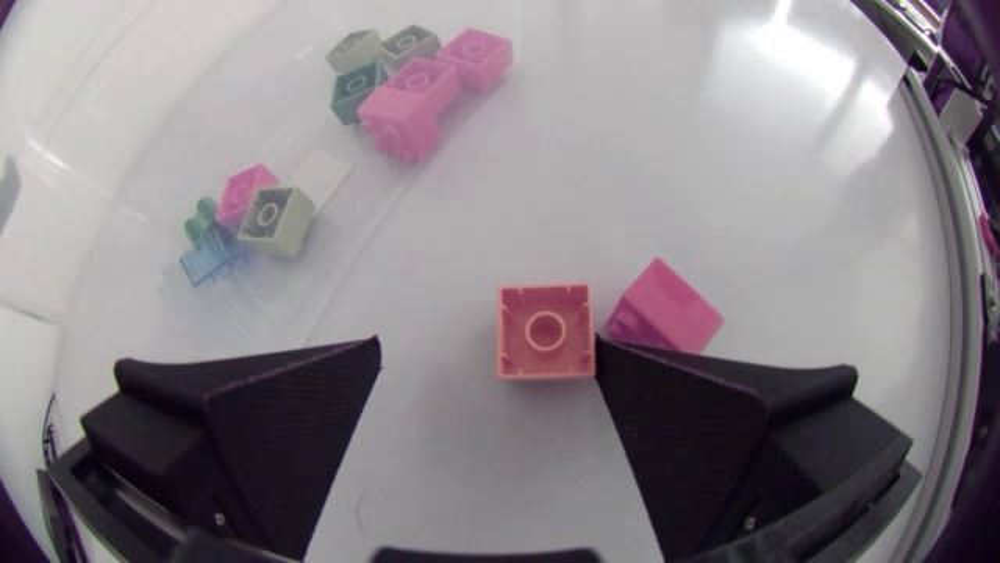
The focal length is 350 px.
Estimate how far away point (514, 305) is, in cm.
11.9
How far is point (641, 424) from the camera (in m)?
0.08
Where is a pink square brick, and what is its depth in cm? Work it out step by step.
Location: (542, 311)
Edge pixels: (497, 334), (591, 330)
Span in pixels = √((591 − 497)² + (334 − 330)²) = 94 px
Actual span ≈ 3.1 cm
Depth = focal length × actual span ÷ span in pixels = 350 × 3.1 ÷ 94 = 11.5 cm
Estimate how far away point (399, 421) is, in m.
0.13
